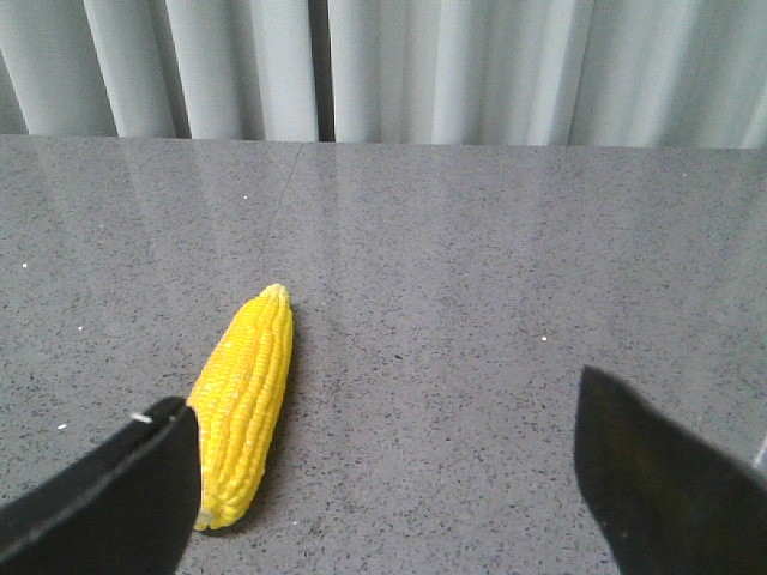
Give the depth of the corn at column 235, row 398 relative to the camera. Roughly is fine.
about 32 cm
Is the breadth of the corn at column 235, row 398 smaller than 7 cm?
yes
